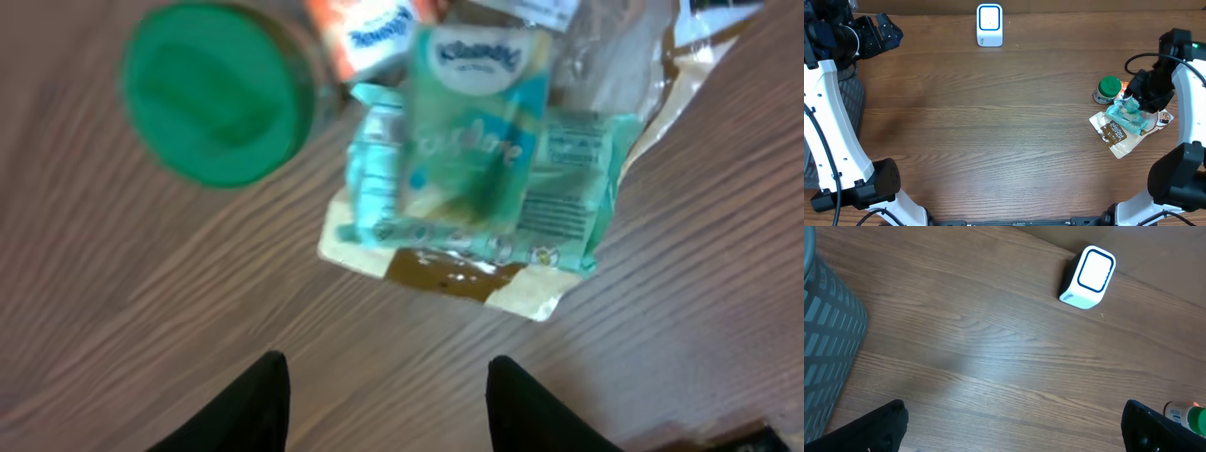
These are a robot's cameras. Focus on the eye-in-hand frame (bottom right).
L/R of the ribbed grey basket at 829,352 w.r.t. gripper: Left.
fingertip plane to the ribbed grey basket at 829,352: 15.7 centimeters.
